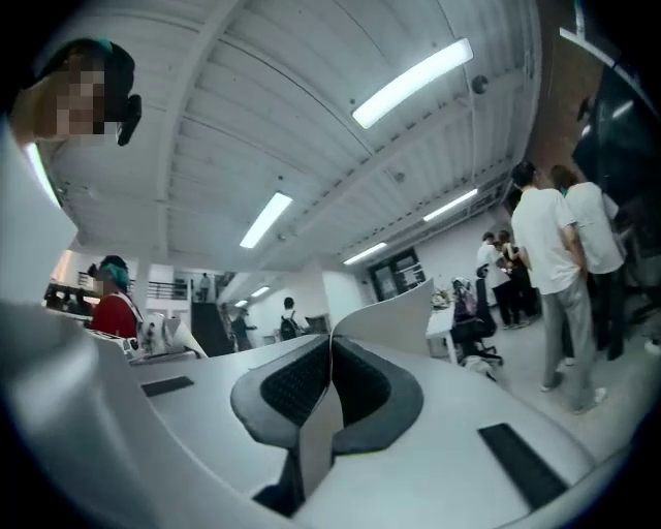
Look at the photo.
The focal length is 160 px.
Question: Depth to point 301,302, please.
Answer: Somewhere near 4.300 m.

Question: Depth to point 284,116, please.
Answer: Somewhere near 1.164 m.

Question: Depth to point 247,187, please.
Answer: Somewhere near 1.829 m.

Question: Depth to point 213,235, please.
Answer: Somewhere near 2.464 m.

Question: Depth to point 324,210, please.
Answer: Somewhere near 2.369 m.

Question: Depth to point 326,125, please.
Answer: Somewhere near 1.351 m.

